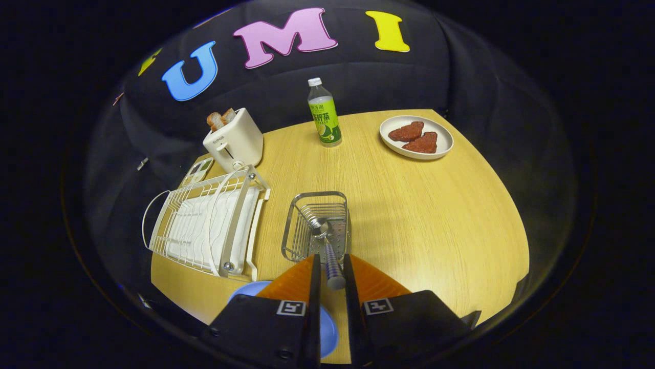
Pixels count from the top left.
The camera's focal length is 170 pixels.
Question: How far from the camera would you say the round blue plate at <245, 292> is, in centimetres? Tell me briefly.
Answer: Its depth is about 21 cm.

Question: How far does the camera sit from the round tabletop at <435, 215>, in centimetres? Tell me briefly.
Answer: The camera is 25 cm from the round tabletop at <435, 215>.

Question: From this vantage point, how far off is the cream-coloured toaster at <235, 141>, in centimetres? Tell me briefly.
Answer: The camera is 36 cm from the cream-coloured toaster at <235, 141>.

